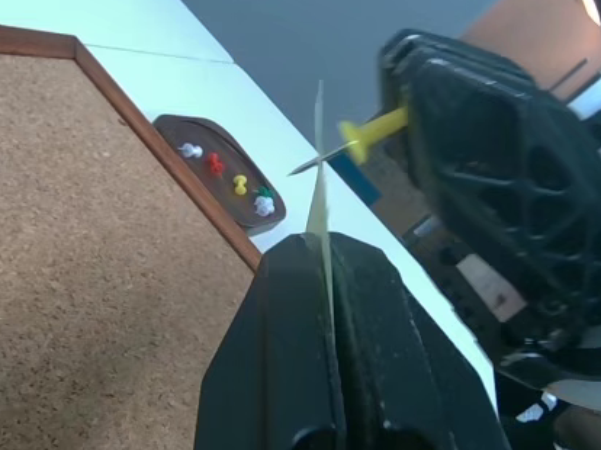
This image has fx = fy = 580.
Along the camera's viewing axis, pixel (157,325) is 0.207 m out.
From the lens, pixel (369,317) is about 0.070 m away.
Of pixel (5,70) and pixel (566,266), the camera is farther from pixel (5,70).
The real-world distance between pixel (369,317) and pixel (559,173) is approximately 0.049 m.
